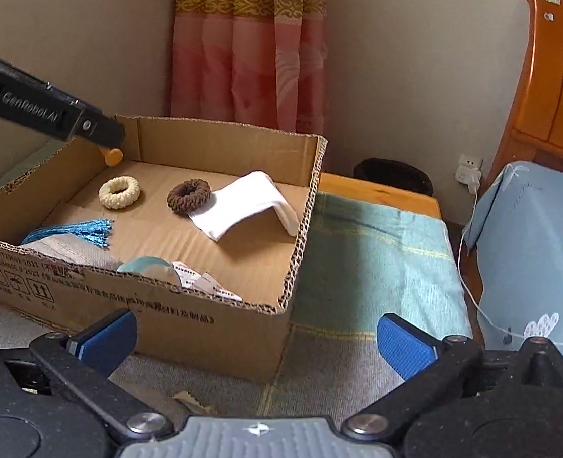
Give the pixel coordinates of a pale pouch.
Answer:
[187, 276]

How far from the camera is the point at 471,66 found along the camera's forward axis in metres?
1.005

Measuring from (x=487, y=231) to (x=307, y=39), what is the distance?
0.728 m

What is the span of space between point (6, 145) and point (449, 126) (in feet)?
3.969

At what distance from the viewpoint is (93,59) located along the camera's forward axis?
1.800 ft

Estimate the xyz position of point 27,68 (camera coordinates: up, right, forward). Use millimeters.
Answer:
(231, -357, 410)

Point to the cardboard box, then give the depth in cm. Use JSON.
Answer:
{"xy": [190, 309], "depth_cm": 19.5}

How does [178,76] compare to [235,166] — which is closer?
[235,166]

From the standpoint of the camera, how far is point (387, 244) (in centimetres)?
36.6

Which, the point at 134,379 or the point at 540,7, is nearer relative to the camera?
the point at 134,379

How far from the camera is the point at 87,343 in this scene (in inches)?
3.64

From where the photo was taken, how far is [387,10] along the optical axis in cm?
97.7

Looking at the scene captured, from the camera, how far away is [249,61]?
0.778 meters

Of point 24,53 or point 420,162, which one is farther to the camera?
point 420,162

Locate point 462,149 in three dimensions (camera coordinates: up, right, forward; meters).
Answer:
(0.269, 0.623, 1.164)

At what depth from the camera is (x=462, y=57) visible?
3.272 feet

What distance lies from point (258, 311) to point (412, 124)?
1140 millimetres

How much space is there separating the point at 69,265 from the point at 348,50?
110.3 centimetres

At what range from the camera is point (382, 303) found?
304 mm
